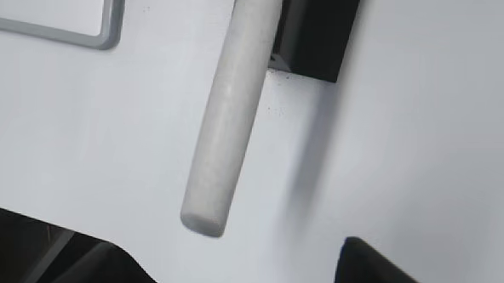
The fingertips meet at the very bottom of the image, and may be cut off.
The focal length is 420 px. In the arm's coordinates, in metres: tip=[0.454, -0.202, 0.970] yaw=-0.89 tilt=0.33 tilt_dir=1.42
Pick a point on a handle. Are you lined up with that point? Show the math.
Handle: at (236, 92)
Spot straight below the gripper: (283, 175)
Gap right in the picture ≈ -0.007 m
Gap up in the picture ≈ 0.053 m
Picture right, in the arm's axes = (cos(yaw), sin(yaw)) = (cos(-0.89), sin(-0.89)) = (0.629, -0.777)
Picture up, in the arm's axes = (-sin(yaw), cos(yaw)) = (0.777, 0.629)
Move = gap right × picture right + gap up × picture up = -0.007 × (0.629, -0.777) + 0.053 × (0.777, 0.629) = (0.037, 0.039) m
Target = tip + move = (0.454, -0.202) + (0.037, 0.039) = (0.491, -0.163) m
Length of the move = √(0.037² + 0.039²) = 0.054 m
Lined up (within 0.02 m)? 0.054 ≥ 0.02, so no
